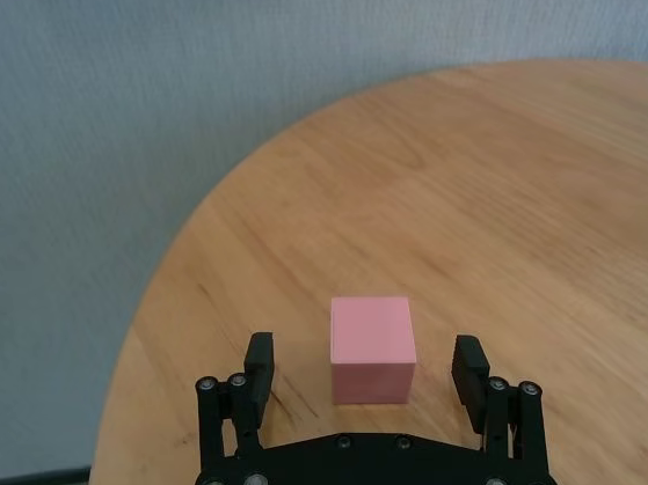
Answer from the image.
**Question:** In the real world, how wide is the pink block at column 372, row 346? (in centimetres) Answer in JSON.
**Answer:** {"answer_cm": 3.0}

**Question:** camera to the pink block at column 372, row 346 distance pls
(in centimetres) Answer in JSON.
**Answer:** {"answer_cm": 16.3}

